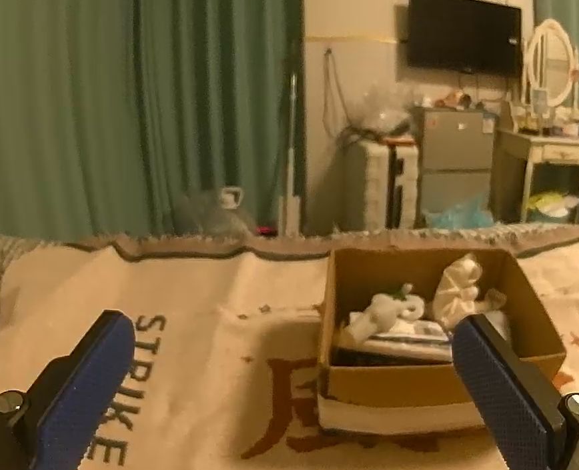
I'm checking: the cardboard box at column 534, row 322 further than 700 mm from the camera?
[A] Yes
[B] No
B
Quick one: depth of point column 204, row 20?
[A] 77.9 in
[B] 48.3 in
A
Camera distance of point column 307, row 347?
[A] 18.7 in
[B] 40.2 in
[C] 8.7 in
A
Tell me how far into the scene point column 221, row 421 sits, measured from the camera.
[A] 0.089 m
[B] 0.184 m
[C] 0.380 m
C
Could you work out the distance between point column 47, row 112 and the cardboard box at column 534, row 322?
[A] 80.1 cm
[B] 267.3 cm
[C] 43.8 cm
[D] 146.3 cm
D
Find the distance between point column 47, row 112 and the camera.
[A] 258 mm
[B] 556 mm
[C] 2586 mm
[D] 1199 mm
D
